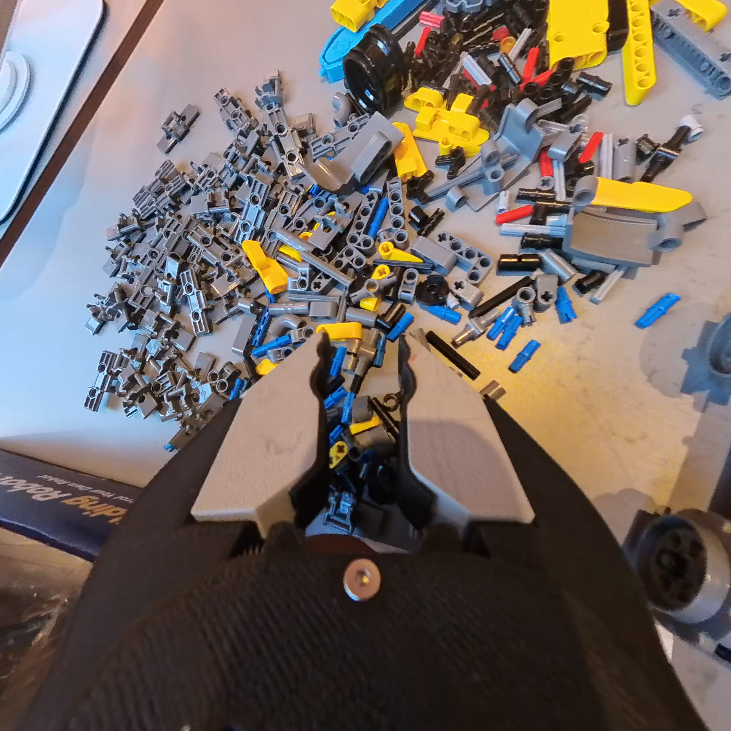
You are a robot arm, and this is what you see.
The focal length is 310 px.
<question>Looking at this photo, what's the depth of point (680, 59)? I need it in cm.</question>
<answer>14.0 cm.</answer>
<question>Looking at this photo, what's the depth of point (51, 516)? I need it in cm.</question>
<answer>13.0 cm.</answer>
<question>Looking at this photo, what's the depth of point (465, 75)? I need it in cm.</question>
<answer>16.3 cm.</answer>
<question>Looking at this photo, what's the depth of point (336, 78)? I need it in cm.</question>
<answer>18.7 cm.</answer>
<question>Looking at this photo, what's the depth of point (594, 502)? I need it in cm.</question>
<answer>12.5 cm.</answer>
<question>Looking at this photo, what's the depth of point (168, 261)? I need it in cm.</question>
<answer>18.2 cm.</answer>
